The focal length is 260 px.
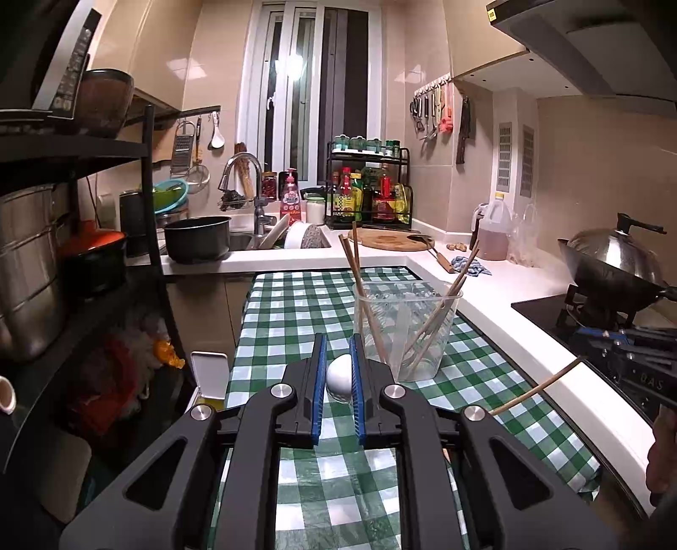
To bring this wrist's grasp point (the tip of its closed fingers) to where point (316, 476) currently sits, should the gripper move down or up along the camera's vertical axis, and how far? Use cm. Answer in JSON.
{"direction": "down", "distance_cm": 19.2}

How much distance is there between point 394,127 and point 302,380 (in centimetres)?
145.2

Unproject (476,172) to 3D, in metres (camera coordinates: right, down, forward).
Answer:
(0.558, -0.418, 0.897)

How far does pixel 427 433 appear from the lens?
0.182 feet

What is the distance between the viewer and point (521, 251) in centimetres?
79.9

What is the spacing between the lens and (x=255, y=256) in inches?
31.37

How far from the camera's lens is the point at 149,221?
0.614m

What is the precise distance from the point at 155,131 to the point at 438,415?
156.1cm

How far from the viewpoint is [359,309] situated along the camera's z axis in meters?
0.331

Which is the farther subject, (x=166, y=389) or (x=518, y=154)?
(x=518, y=154)

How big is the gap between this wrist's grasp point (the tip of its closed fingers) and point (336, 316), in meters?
0.445

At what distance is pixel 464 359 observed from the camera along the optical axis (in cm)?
42.5

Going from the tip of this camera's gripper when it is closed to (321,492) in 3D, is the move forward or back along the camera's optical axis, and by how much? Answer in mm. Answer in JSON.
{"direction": "forward", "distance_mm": 77}

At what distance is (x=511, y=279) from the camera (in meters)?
0.664

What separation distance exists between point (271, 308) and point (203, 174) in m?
0.964

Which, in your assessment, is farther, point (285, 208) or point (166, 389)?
point (285, 208)

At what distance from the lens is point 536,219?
2.349 ft

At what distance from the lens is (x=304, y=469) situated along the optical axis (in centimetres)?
23.5

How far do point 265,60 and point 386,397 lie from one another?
1.668m

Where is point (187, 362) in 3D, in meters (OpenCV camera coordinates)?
(-0.562, 0.323, 0.806)

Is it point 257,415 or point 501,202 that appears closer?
point 257,415

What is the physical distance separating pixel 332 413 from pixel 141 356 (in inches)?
28.88

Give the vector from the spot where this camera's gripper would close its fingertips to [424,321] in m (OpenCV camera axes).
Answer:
(0.118, 0.030, 0.215)

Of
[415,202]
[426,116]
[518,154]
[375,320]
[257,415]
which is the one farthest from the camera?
[415,202]

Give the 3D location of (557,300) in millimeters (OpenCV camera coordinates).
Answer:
(588, 68, 518)

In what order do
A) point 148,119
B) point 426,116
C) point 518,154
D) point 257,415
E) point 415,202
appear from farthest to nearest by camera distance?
point 415,202 > point 426,116 > point 518,154 > point 148,119 > point 257,415

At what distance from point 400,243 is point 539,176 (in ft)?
2.254
